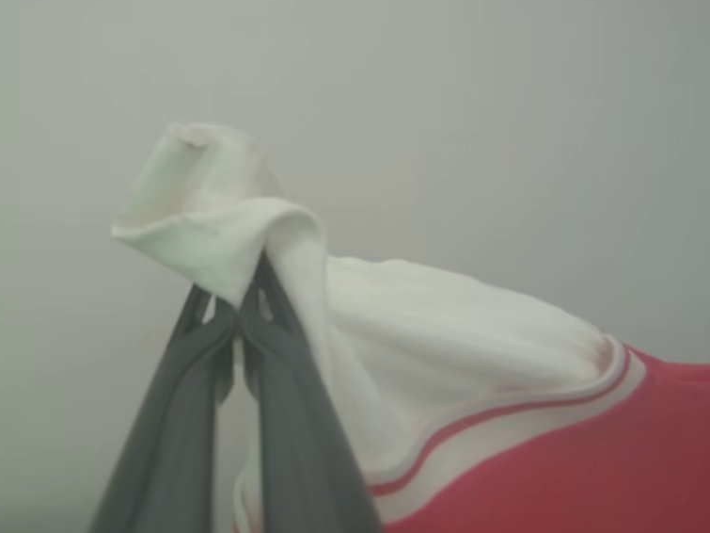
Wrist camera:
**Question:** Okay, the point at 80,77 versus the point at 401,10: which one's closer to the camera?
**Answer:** the point at 80,77

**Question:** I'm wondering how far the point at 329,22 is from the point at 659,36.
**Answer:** 33.3 cm

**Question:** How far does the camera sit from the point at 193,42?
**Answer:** 34.2 cm

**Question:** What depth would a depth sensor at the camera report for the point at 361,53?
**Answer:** 39.8 cm

